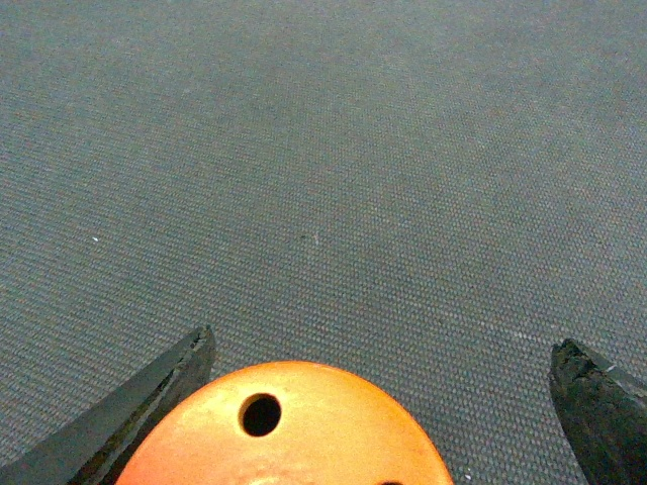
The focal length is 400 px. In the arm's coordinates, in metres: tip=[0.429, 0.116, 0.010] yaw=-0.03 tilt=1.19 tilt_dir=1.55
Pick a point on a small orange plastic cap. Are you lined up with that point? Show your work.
Small orange plastic cap: pixel (277, 423)
Where the gripper would land if it went straight down: (359, 401)
Offset right in the picture ≈ -0.016 m
Offset up in the picture ≈ -0.025 m
Picture right, in the arm's axes = (cos(yaw), sin(yaw)) = (cos(-0.03), sin(-0.03)) = (1.000, -0.030)
Picture up, in the arm's axes = (-sin(yaw), cos(yaw)) = (0.030, 1.000)
Move = offset right × picture right + offset up × picture up = -0.016 × (1.000, -0.030) + (-0.025) × (0.030, 1.000) = (-0.017, -0.025) m
Target = tip + move = (0.429, 0.116) + (-0.017, -0.025) = (0.412, 0.091) m
Length of the move = √((-0.017)² + (-0.025)²) = 0.030 m
Lined up (within 0.02 m)? 0.030 ≥ 0.02, so no
